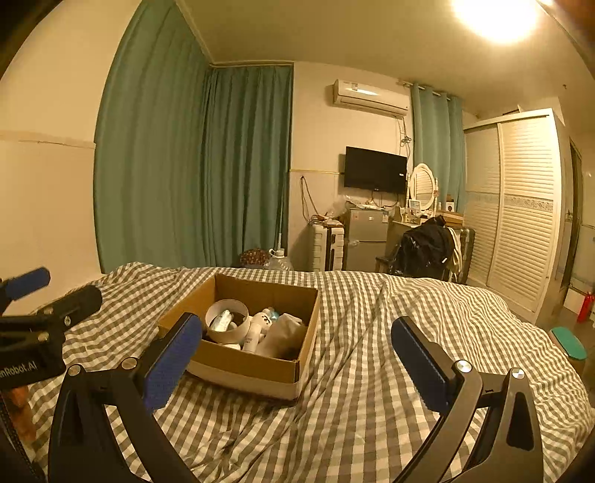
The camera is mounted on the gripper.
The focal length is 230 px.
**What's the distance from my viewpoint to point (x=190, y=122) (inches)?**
67.0 in

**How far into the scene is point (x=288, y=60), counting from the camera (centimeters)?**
193.2 cm

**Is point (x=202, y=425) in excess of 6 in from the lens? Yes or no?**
yes

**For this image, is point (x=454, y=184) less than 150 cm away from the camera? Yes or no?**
no

